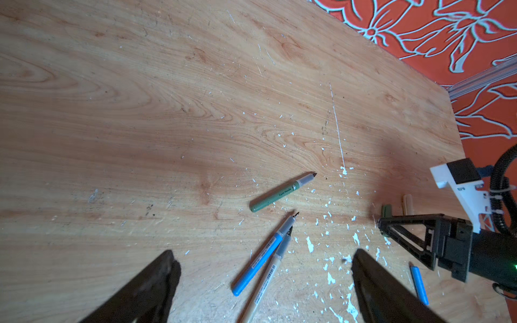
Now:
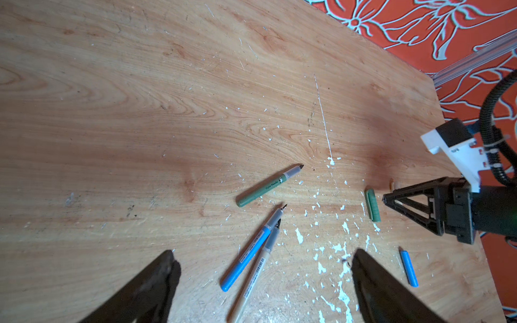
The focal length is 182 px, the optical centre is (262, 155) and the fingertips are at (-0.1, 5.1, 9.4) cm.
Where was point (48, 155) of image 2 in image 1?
[76, 151]
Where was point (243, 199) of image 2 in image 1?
[256, 204]
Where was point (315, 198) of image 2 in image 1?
[326, 207]
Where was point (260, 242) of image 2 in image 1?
[272, 249]
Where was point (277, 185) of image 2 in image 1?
[290, 192]
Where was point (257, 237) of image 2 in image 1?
[269, 244]
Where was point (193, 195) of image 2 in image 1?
[209, 198]
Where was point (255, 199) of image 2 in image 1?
[268, 205]
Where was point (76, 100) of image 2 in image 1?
[103, 100]
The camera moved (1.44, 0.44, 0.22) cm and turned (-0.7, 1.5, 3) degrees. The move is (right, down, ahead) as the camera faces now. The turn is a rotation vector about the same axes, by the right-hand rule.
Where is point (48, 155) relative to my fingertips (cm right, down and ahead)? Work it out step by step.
Match in image 1: (76, 151)
Lens distortion: small
With the camera's turn undone = (76, 151) rotated by (0.7, -1.5, -3) degrees = (66, 159)
Parallax in x = 66 - 48 = 18 px
Pixels from centre = 66 - 262 = -196 px
Depth = (focal length × move right - pixels from centre × move ahead) / parallax = (182 × 1.44 - (-196) × 0.22) / 18 = (262.08 - (-43.12)) / 18 = 305.2 / 18 = 17.0 cm
Right of the camera = (x - centre x) × depth / focal length = (48 - 262) × 17.0 / 182 = -20.0 cm
Down from the camera = (y - centre y) × depth / focal length = (155 - 155) × 17.0 / 182 = 0.0 cm
From the fingertips = (right, down, depth) - fingertips = (-20.0, 0.0, 17.0) - (-0.1, 5.1, 9.4) = (-19.9, -5.1, 7.6) cm
Would the fingertips close on that exact spot? no
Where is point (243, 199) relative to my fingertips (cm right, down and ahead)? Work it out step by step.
Match in image 1: (256, 204)
Lens distortion: small
With the camera's turn undone = (256, 204) rotated by (0.7, -1.5, -3) degrees = (254, 202)
Parallax in x = 254 - 243 = 11 px
Pixels from centre = 254 - 262 = -8 px
Depth = (focal length × move right - pixels from centre × move ahead) / parallax = (182 × 1.44 - (-8) × 0.22) / 11 = (262.08 - (-1.76)) / 11 = 263.84 / 11 = 24.0 cm
Right of the camera ≈ -2.5 cm
Down from the camera ≈ 5.5 cm
From the fingertips = (right, down, depth) - fingertips = (-2.5, 5.5, 24.0) - (-0.1, 5.1, 9.4) = (-2.4, 0.4, 14.6) cm
Would the fingertips close on that exact spot? no
